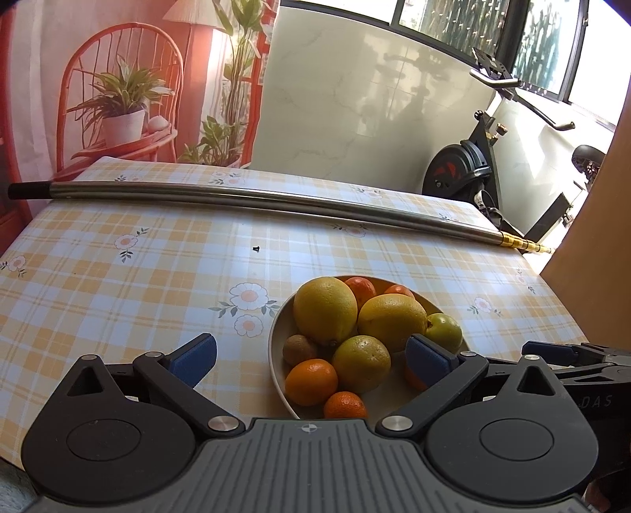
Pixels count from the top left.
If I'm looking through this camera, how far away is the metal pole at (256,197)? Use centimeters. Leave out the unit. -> 41.4
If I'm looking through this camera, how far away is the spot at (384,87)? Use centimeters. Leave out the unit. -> 127.5
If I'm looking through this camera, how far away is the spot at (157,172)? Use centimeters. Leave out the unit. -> 47.2
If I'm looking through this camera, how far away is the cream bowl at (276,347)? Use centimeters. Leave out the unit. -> 22.8
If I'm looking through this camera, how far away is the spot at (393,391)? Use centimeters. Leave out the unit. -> 23.4
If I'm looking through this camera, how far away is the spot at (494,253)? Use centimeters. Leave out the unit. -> 49.0
